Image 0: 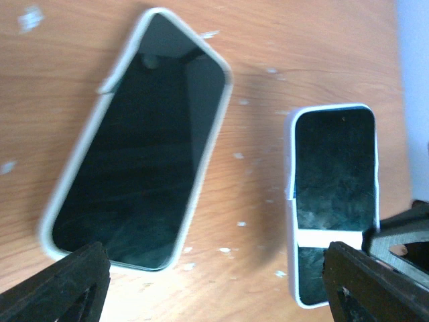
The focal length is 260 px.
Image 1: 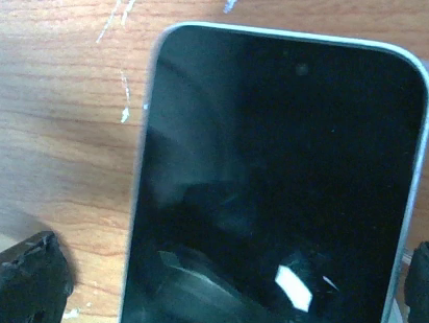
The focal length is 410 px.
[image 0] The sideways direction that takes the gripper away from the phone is left.
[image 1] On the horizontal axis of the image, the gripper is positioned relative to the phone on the left.
